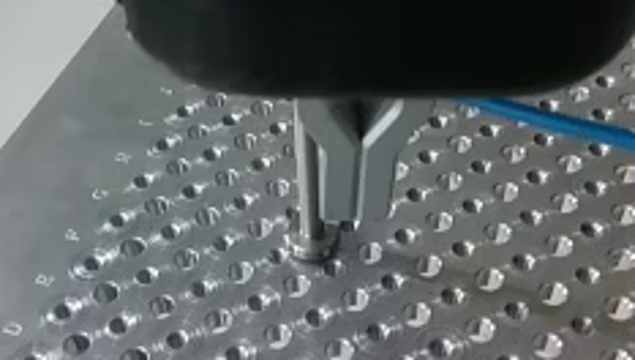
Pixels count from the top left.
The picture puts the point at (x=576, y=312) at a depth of 10.5 inches.
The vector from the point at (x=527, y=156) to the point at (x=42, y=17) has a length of 55.3 inches.
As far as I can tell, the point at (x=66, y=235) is 11.6 inches from the camera.
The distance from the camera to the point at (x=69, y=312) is 10.7 inches.
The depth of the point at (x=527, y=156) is 12.4 inches.
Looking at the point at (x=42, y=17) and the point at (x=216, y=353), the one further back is the point at (x=42, y=17).
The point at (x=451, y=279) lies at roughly 10.9 inches from the camera.
